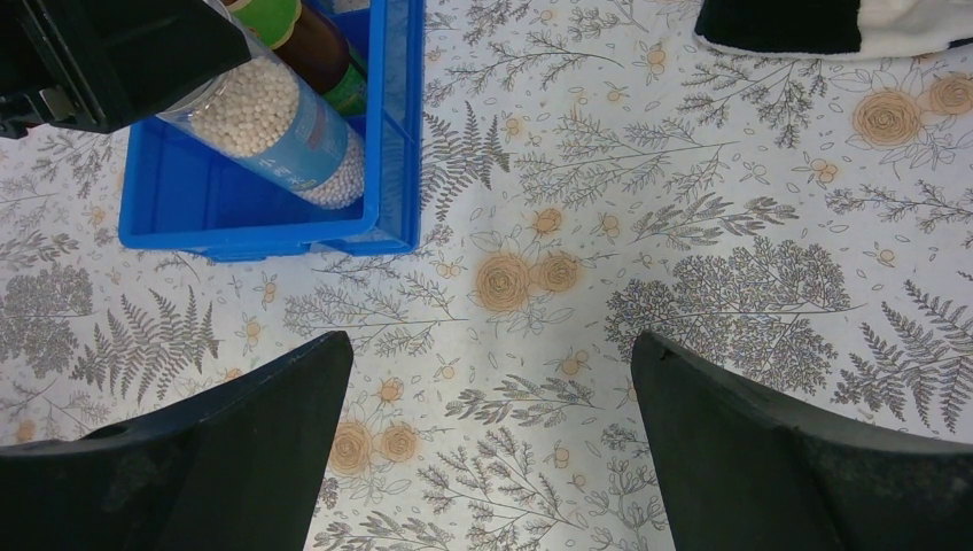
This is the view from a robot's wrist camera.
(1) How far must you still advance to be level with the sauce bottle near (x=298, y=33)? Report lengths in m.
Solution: 0.212 metres
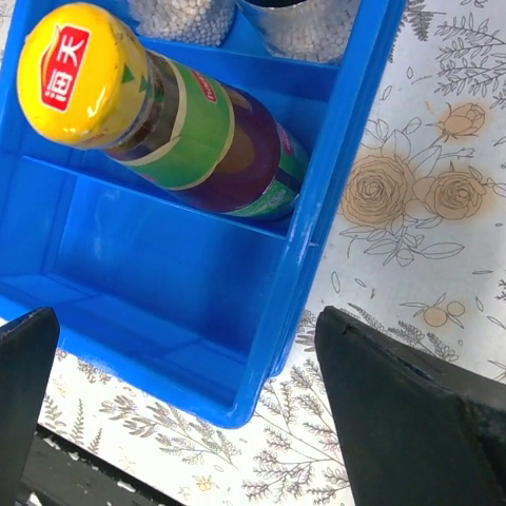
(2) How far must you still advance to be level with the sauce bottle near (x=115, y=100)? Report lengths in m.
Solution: 0.013 metres
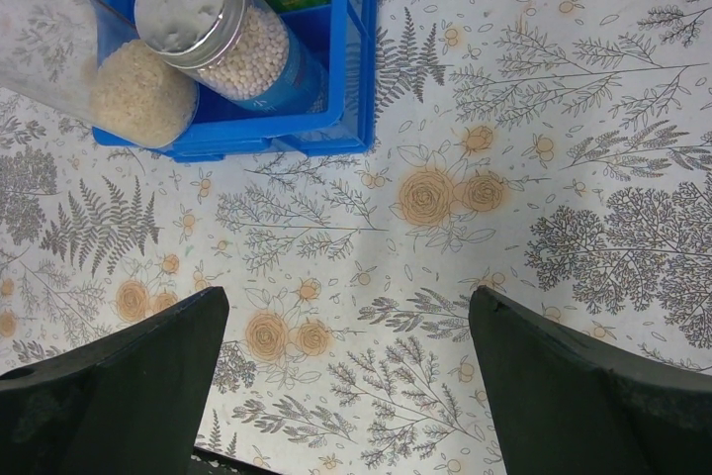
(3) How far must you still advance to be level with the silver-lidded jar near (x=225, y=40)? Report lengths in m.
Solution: 0.129 metres
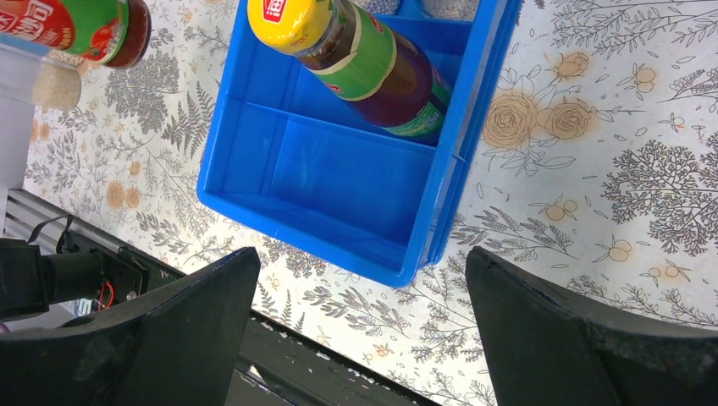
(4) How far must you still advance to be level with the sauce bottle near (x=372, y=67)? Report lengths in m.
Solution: 0.074 metres
